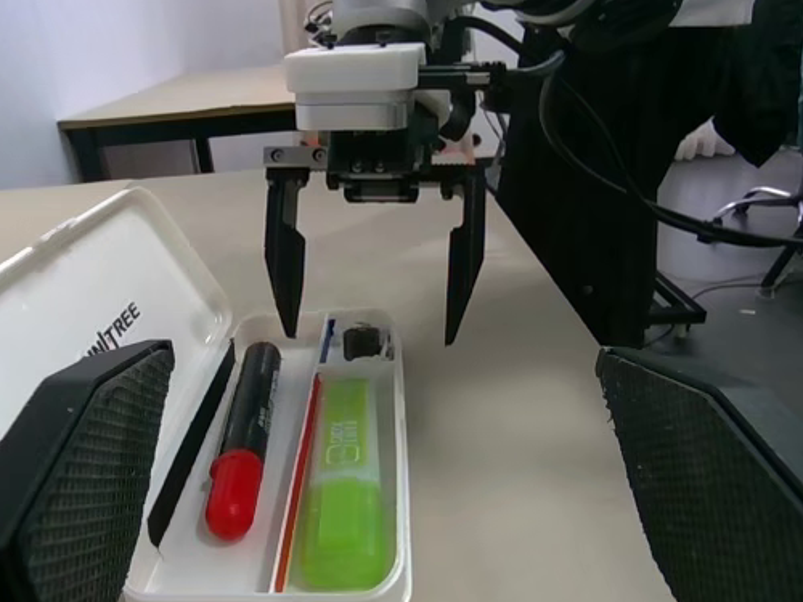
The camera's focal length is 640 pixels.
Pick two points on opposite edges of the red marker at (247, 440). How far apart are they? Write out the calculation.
Physical size ≈ 1.6 cm
Opposite edges: (224, 437), (265, 444)
Apparent size = √((265 − 224)² + (444 − 437)²) = 42 px
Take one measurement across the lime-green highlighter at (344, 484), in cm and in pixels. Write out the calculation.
Physical size ≈ 2.6 cm
Opposite edges: (307, 484), (379, 484)
Apparent size = 379 − 307 = 72 px
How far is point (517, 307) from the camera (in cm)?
37.5
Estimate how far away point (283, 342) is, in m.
0.342
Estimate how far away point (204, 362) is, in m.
0.308
